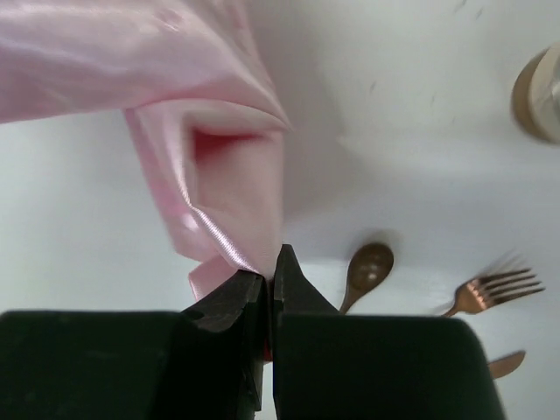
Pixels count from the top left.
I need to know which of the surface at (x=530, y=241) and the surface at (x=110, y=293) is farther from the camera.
the surface at (x=110, y=293)
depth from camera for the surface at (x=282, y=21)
273 mm
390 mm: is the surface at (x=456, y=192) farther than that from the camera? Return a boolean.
false
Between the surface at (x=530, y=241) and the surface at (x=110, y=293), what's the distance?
401 mm
